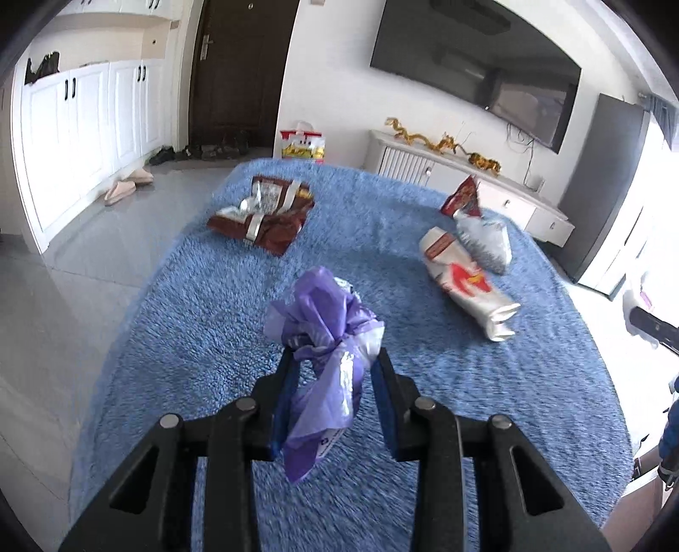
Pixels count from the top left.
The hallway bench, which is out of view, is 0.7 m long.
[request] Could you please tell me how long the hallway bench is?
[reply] 0.7 m.
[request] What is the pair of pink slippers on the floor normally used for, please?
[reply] Wearing on the feet indoors.
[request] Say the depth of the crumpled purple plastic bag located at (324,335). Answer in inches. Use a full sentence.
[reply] The crumpled purple plastic bag located at (324,335) sits 4.0 inches from the camera.
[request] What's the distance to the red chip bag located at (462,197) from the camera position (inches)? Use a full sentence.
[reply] The distance between the camera and the red chip bag located at (462,197) comes out to 15.1 inches.
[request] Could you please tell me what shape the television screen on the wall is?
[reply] The television screen is rectangular.
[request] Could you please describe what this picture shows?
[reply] A black two-jawed gripper is at a crumpled wrapper above a blue fuzzy surface scattered with other packages, in a room with white cabinets, a dark door and a wall-mounted television.
